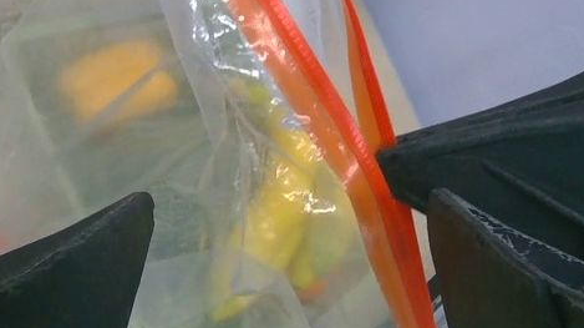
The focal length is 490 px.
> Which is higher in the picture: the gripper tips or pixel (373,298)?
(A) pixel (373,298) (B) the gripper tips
(B)
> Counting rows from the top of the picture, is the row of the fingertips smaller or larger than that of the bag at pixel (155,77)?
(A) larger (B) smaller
(A)
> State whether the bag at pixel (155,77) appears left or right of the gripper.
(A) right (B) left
(B)
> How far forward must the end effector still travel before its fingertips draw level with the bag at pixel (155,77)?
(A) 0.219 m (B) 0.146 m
(A)
